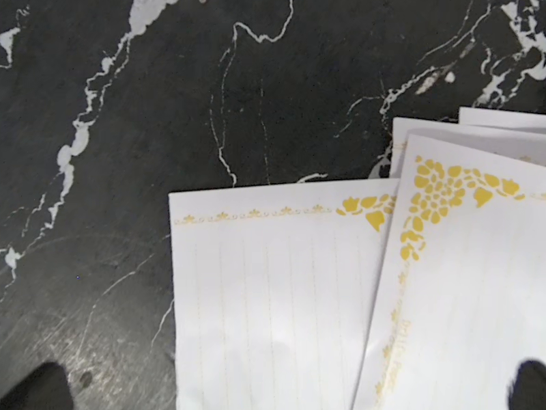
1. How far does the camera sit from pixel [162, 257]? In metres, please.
I'd say 0.170 metres.
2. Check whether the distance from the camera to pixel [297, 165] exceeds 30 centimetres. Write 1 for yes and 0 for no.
0
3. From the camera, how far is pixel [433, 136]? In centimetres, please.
About 16.6 centimetres.
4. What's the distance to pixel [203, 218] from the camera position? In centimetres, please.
The depth is 16.8 centimetres.
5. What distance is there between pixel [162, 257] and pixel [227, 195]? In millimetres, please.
approx 31 millimetres
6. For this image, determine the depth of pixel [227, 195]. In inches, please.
That's 6.6 inches.
